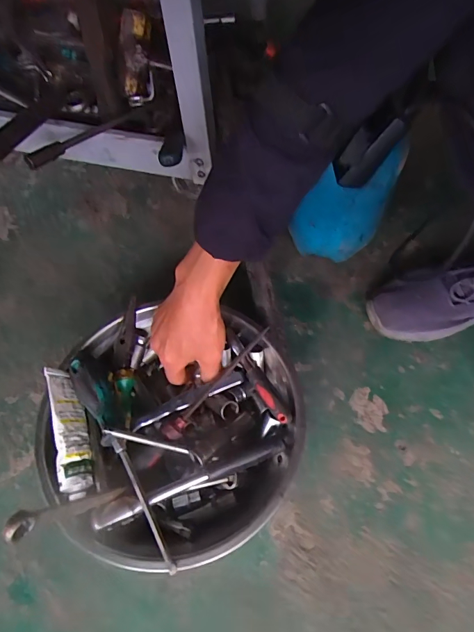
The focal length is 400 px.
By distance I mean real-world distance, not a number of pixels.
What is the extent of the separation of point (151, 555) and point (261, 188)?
1.090 feet

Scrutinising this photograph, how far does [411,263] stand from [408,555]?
0.38 m

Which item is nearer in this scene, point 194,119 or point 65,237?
point 194,119

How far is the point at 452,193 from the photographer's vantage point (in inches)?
26.39

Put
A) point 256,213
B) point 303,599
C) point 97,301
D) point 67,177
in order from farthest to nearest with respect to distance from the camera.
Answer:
point 67,177
point 97,301
point 303,599
point 256,213

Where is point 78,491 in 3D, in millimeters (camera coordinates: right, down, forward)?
(-150, 166, 379)

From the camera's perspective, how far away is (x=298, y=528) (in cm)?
42.9

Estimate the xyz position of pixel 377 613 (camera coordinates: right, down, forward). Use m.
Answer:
(0.137, 0.291, 0.392)

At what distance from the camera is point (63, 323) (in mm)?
562

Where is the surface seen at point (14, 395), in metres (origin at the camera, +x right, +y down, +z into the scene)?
(-0.283, 0.101, 0.511)

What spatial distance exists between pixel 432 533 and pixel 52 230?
0.65 meters

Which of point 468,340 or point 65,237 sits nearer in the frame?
point 468,340

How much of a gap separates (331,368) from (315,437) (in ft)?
0.30

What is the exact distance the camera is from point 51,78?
0.62 meters

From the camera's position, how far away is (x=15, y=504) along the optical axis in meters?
0.44

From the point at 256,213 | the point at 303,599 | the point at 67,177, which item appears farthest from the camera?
the point at 67,177

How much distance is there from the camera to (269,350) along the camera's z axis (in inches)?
18.33

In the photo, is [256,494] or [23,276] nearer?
[256,494]

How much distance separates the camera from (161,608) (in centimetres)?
40.0

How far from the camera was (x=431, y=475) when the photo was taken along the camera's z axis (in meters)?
0.45

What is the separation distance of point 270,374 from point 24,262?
412mm

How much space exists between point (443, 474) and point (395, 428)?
0.07m

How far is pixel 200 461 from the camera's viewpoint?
399 mm
